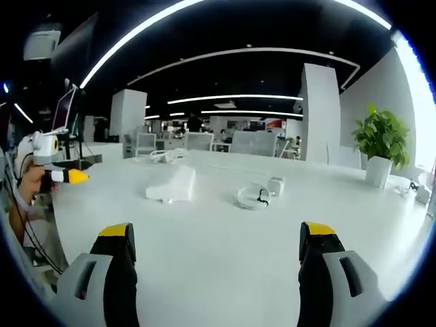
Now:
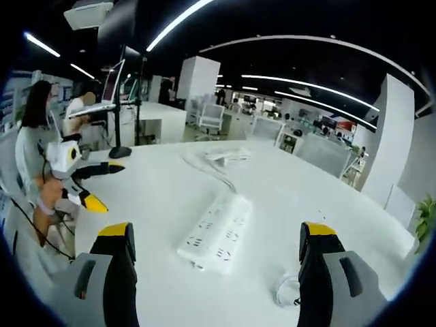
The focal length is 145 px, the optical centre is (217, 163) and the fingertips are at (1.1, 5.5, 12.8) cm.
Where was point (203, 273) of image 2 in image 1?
[171, 204]
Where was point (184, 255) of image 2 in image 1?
[153, 193]
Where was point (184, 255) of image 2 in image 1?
[152, 196]
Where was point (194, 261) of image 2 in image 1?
[161, 198]
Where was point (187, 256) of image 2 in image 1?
[155, 194]
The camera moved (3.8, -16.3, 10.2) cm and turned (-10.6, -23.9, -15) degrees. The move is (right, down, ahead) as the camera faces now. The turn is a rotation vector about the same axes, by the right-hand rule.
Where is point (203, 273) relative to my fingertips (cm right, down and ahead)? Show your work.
Match in image 1: (171, 204)
Lens distortion: too large to triangulate
Depth by eye ≈ 18.6 cm
Right of the camera ≈ -2.3 cm
Down from the camera ≈ 18.2 cm
Offset = (right, down, depth) - fingertips = (-2.3, 18.2, 18.6) - (1.1, 5.5, 12.8) = (-3.4, 12.7, 5.8) cm
Would closing now pinch that exact spot? no
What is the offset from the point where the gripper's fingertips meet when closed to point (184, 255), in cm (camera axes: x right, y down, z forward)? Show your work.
Match in image 1: (153, 193)
Lens distortion: too large to triangulate
Depth by eye ≈ 20.2 cm
Right of the camera ≈ -5.4 cm
Down from the camera ≈ 15.4 cm
Offset = (right, down, depth) - fingertips = (-5.4, 15.4, 20.2) - (1.1, 5.5, 12.8) = (-6.5, 9.9, 7.4) cm
Would closing now pinch that exact spot? no
